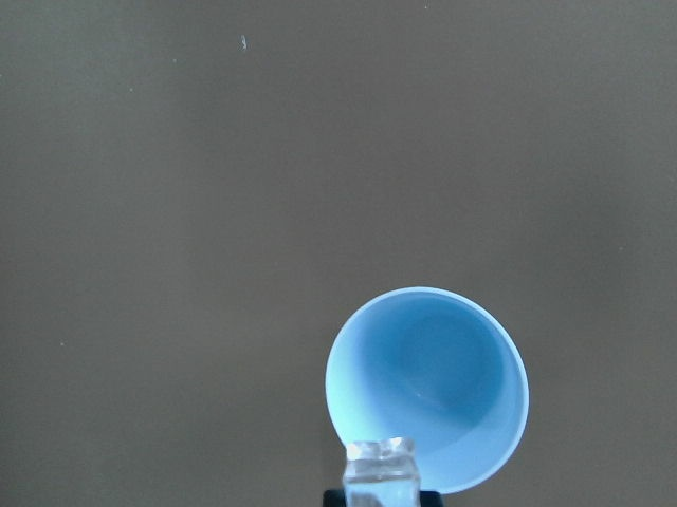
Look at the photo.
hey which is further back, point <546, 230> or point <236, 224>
point <236, 224>
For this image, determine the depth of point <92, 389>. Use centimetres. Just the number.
33.1
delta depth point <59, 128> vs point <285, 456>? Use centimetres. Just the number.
6.6
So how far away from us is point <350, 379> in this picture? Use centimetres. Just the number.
21.3
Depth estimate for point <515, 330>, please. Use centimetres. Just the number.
25.3
